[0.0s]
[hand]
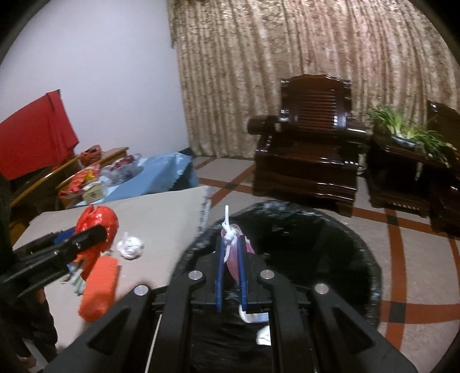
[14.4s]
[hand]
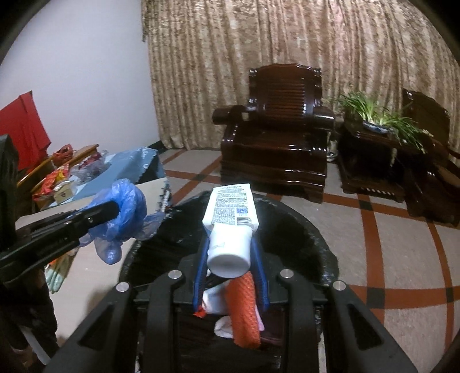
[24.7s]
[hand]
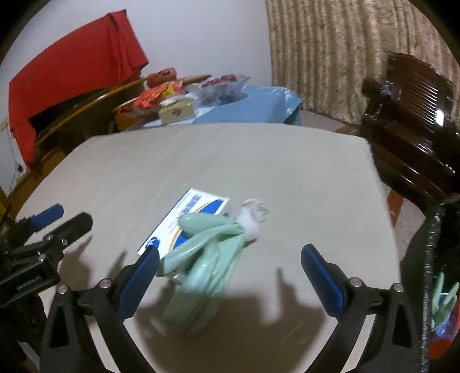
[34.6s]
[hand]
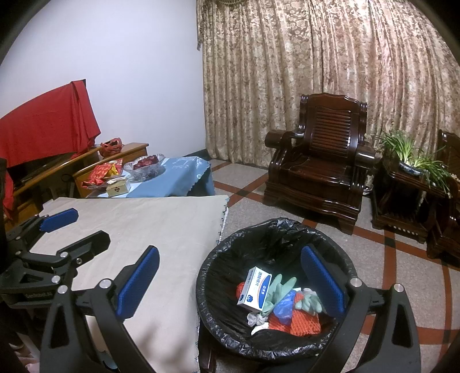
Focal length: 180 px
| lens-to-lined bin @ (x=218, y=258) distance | 0.39 meters |
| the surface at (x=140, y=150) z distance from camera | 1.54 meters |
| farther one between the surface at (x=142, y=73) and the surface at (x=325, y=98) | the surface at (x=142, y=73) |
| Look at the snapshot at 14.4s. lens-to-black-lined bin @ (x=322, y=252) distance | 0.22 meters |
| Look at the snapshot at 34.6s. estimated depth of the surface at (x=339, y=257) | 0.33 meters |
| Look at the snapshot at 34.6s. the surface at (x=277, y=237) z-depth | 0.43 meters |
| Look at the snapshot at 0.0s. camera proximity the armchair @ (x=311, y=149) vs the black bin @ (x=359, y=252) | the black bin |
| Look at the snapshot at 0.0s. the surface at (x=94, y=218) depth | 0.15 meters |
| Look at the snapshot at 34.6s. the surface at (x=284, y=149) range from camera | 1.32 meters |
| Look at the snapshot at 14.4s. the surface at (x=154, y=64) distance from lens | 1.88 meters |
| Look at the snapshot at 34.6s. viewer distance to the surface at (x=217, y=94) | 2.28 meters |
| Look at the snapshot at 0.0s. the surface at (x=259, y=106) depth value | 1.88 meters |
